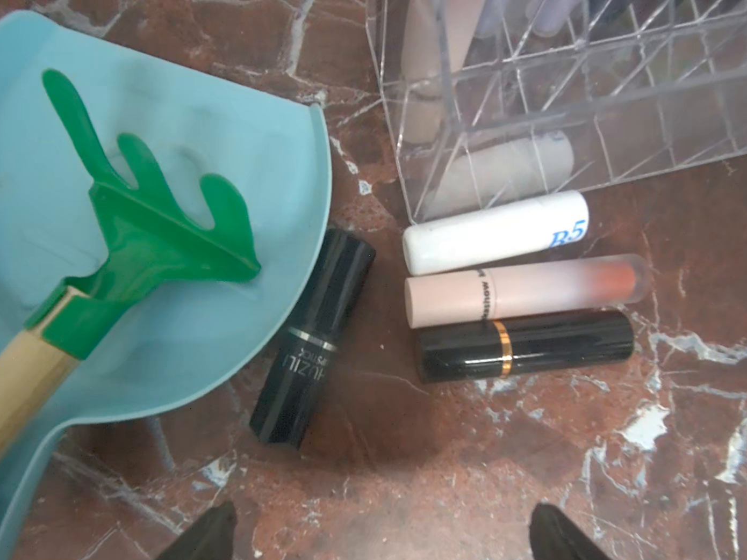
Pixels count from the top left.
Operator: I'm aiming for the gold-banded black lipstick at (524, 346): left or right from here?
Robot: right
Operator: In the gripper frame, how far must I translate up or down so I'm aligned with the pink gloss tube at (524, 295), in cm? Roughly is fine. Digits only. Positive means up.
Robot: 4
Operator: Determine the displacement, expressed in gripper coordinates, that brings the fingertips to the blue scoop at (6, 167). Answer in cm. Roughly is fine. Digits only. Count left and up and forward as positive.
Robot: [15, 7, 9]
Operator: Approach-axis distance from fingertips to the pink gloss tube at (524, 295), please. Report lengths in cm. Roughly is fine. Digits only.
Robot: 6
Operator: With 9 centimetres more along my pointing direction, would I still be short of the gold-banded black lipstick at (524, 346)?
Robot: No.
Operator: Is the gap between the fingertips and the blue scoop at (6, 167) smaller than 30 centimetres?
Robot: Yes.
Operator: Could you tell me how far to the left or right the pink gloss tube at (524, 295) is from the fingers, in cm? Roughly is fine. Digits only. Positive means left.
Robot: -5
